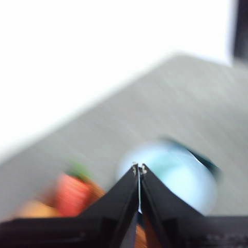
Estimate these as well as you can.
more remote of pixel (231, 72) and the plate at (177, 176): pixel (231, 72)
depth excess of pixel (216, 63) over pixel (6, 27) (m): 0.40
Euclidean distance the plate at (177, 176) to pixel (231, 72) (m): 0.56
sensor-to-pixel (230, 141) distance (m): 0.65
